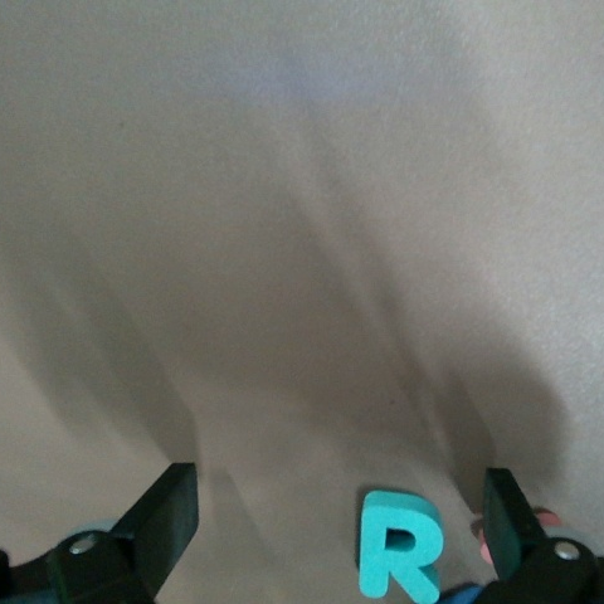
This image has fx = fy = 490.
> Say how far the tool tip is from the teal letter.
2.5 centimetres
